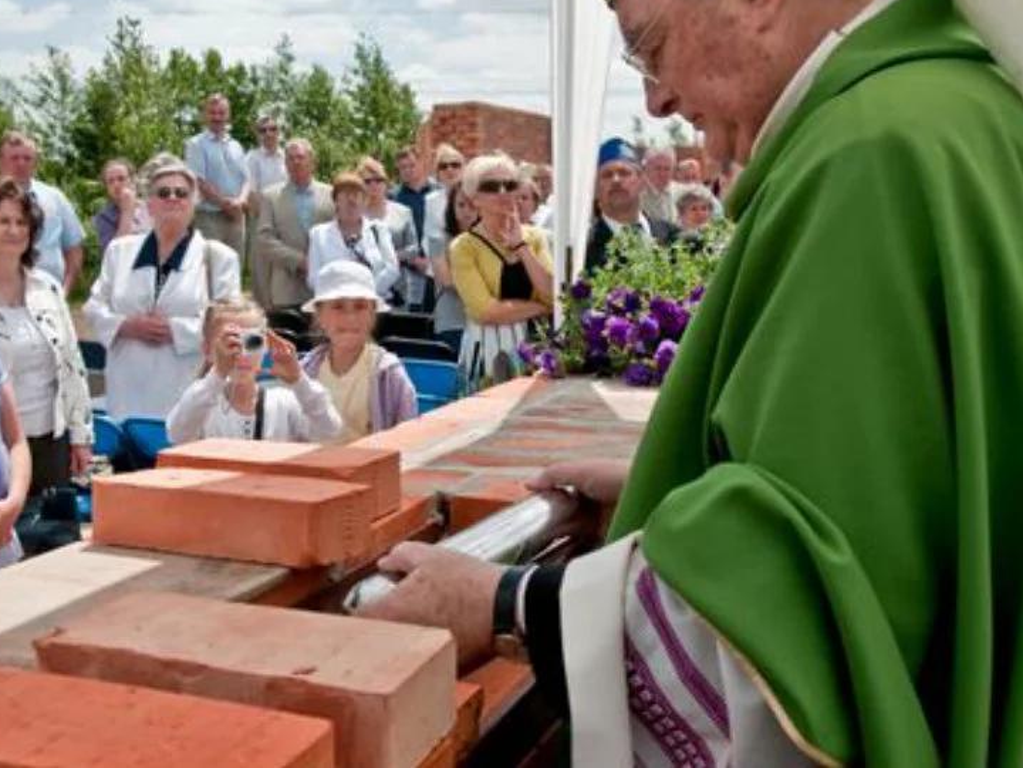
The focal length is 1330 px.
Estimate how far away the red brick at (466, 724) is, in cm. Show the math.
Endpoints: (466, 680), (460, 758)
Actual size ≈ 7.2 cm
Size in pixels = sqrt((466 - 460)^2 + (758 - 680)^2) = 78 px
Depth = focal length * actual size / size in pixels = 1330 * 7.2 / 78 = 122.8 cm
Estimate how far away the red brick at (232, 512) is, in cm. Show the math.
Endpoints: (92, 505), (371, 529)
Actual size ≈ 32.7 cm
Size in pixels = sqrt((371 - 92)^2 + (529 - 505)^2) = 280 px
Depth = focal length * actual size / size in pixels = 1330 * 32.7 / 280 = 155.3 cm
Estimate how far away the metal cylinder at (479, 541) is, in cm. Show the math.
Endpoints: (349, 612), (573, 505)
Actual size ≈ 28.3 cm
Size in pixels = sqrt((573 - 349)^2 + (612 - 505)^2) = 248 px
Depth = focal length * actual size / size in pixels = 1330 * 28.3 / 248 = 151.8 cm
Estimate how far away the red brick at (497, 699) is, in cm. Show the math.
Endpoints: (526, 663), (479, 734)
Actual size ≈ 9.5 cm
Size in pixels = sqrt((526 - 479)^2 + (734 - 663)^2) = 85 px
Depth = focal length * actual size / size in pixels = 1330 * 9.5 / 85 = 148.6 cm
